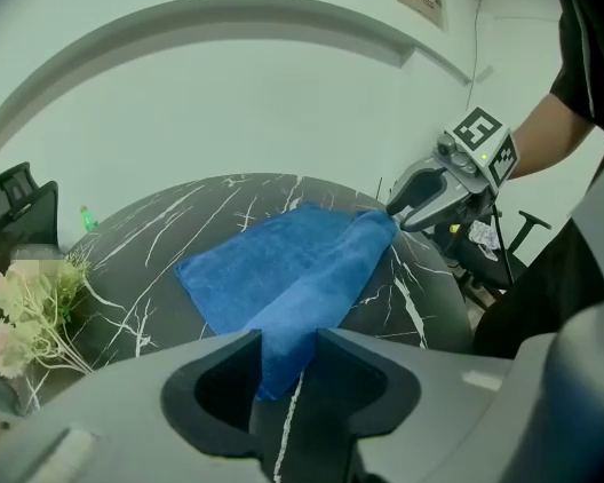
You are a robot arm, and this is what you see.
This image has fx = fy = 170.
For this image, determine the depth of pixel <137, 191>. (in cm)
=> Depth: 70.3 cm.
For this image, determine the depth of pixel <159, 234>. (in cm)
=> Depth: 27.0 cm.
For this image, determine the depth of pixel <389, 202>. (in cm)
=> Depth: 25.7 cm.
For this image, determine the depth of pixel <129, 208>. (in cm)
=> Depth: 36.1 cm.
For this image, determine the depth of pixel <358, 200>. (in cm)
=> Depth: 42.1 cm.
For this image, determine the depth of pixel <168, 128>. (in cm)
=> Depth: 60.7 cm.
